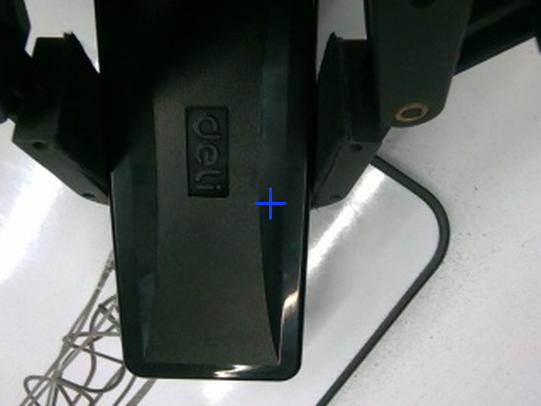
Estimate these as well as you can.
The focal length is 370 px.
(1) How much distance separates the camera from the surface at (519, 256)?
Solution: 133 millimetres.
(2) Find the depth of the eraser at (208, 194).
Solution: 78 millimetres.
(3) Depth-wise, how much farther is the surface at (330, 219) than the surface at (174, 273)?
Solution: 41 millimetres.
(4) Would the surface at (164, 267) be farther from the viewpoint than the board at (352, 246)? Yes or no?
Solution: No.
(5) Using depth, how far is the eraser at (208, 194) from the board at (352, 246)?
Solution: 65 millimetres.
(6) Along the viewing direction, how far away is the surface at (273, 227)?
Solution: 80 millimetres.
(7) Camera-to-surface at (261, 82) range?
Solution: 73 millimetres.
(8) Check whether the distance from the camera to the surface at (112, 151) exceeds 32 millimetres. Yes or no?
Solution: Yes.
